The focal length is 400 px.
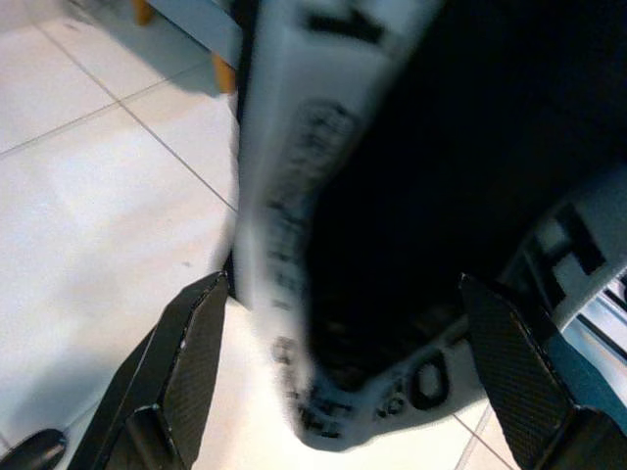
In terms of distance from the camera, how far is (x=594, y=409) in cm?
6.5

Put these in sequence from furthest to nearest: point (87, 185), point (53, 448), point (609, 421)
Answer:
point (87, 185) > point (53, 448) > point (609, 421)

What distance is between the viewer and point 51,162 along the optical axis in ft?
2.775

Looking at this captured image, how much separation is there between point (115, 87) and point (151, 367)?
3.531 feet

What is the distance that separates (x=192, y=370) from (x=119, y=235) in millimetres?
816

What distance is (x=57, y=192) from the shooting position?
32.25 inches

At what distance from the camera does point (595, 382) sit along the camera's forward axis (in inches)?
2.70

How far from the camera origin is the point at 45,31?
0.996m

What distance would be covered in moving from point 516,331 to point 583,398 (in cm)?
1.7

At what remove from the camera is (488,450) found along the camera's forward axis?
77.5cm

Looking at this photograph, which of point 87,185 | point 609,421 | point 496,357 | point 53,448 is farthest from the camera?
point 87,185

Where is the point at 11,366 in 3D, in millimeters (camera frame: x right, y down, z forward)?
(-505, 237, 660)

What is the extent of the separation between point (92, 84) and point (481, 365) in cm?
110.9

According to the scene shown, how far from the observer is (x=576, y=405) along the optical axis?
66 millimetres

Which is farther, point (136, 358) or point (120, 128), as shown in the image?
point (120, 128)

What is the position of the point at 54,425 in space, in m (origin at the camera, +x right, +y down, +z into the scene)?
(-0.418, 0.323, 0.636)

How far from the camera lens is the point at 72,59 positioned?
980 millimetres

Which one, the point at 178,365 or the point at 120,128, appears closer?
the point at 178,365

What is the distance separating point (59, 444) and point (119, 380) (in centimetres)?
71.5

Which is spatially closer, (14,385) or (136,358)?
(136,358)

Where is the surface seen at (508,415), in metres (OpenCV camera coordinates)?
(0.041, 0.040, 0.082)

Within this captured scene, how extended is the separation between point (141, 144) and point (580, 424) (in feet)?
3.221

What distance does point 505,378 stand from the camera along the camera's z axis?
8.5 cm
